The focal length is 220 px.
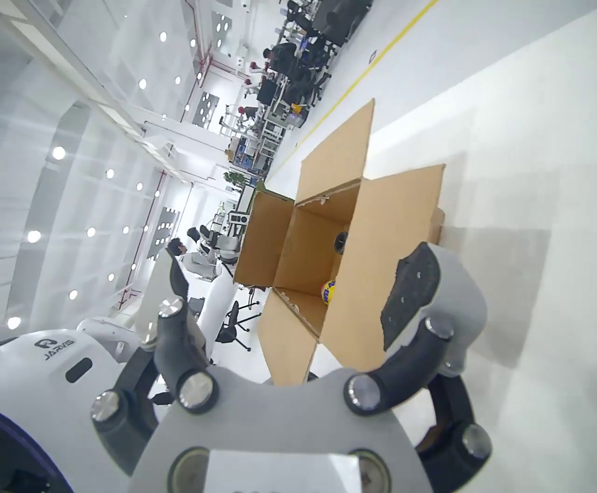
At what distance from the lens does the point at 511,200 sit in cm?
26.3

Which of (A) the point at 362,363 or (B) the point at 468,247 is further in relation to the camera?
(B) the point at 468,247

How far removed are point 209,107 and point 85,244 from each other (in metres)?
4.86

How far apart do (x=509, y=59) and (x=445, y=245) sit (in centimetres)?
30.3

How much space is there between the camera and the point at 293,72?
4.22 m

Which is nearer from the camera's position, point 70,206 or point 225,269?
point 225,269

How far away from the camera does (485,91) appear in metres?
0.33

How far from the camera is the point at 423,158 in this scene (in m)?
0.42

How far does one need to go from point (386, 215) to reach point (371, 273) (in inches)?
2.65

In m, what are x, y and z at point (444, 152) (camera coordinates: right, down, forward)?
(0.276, -0.155, 0.380)

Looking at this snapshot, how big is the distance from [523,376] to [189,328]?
0.33 meters

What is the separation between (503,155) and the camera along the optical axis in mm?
282

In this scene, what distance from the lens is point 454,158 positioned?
14.14 inches

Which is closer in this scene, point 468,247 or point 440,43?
point 468,247

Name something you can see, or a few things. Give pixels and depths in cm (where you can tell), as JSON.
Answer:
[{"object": "cylinder", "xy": [341, 240]}, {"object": "can", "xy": [329, 291]}, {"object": "box", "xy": [372, 219], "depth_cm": 27.1}]

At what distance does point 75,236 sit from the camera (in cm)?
435.2

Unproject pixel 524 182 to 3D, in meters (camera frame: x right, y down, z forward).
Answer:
(0.291, -0.071, 0.251)

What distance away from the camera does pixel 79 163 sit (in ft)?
13.08
